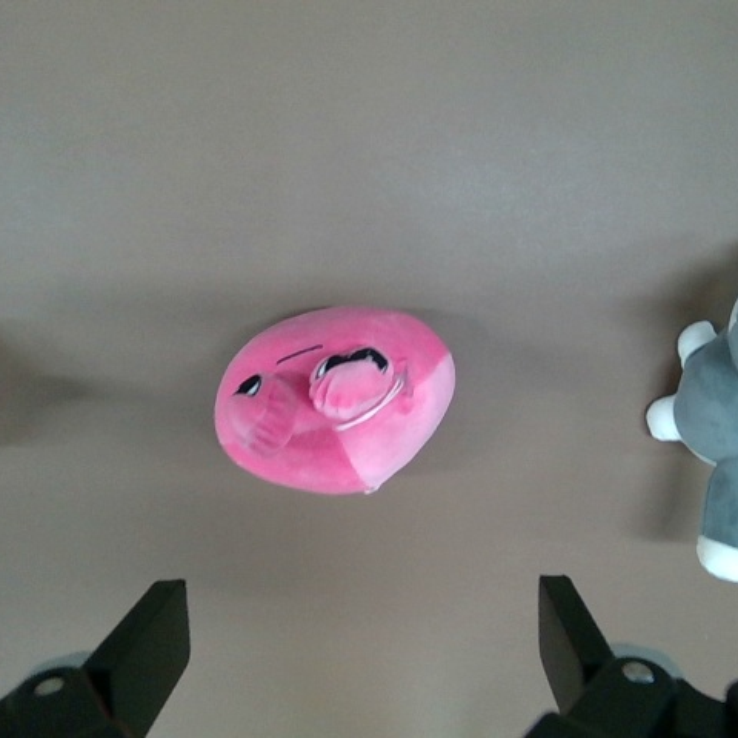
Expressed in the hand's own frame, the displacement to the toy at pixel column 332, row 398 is 0.03 m to the left, 0.02 m up and 0.19 m forward.
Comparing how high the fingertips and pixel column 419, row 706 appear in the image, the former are higher.
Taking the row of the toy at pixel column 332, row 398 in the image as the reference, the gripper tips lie below it.
